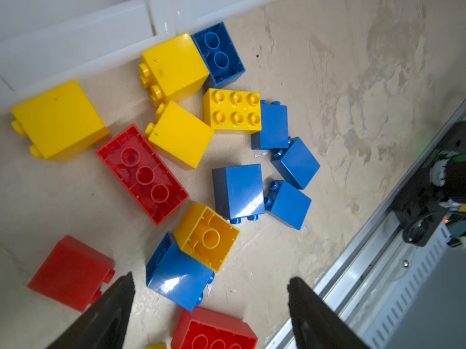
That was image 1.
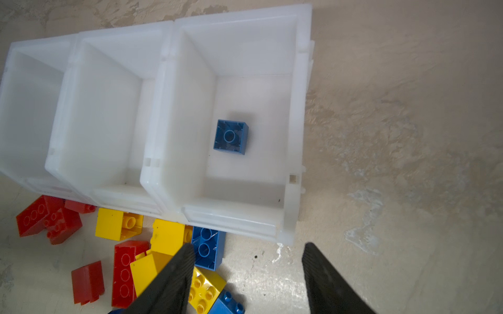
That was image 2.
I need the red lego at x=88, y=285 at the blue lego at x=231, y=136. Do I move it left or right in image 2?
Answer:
Right
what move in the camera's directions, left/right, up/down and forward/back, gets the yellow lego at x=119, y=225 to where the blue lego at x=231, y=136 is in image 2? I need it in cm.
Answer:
Right by 13.5 centimetres, up by 9.7 centimetres and back by 1.0 centimetres
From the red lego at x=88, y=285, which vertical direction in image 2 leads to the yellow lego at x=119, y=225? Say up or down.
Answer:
Up
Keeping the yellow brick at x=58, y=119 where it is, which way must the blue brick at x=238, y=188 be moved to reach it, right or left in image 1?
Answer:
Left
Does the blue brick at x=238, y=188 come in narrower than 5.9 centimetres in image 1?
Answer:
Yes
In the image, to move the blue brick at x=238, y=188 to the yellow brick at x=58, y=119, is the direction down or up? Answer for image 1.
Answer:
Up
